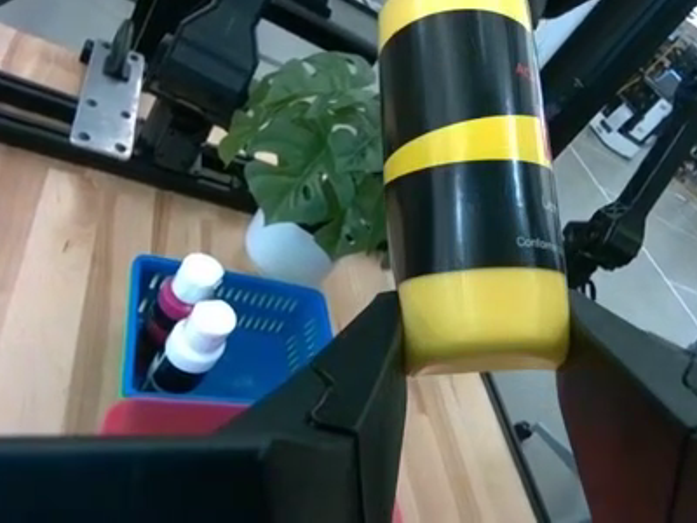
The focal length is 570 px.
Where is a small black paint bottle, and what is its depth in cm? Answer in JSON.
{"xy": [187, 358], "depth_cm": 34.3}
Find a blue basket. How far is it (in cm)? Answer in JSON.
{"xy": [283, 330], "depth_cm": 48.9}
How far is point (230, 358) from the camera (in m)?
0.450
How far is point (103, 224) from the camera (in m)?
0.477
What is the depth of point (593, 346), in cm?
8.4
